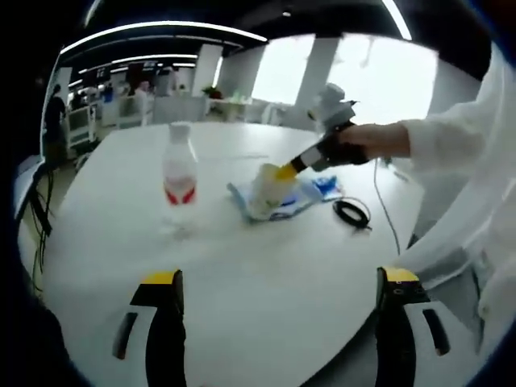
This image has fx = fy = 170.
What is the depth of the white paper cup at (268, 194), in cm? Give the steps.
Physical size ~ 5.9 cm
Edges: (251, 184), (281, 202)
Size in the image = sqrt((281 - 251)**2 + (202 - 184)**2) = 35 px
Depth = focal length * physical size / size in the image = 170 * 5.9 / 35 = 28.7 cm
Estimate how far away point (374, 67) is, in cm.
166.8
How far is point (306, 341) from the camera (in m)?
0.16
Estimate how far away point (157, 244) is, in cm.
22.4
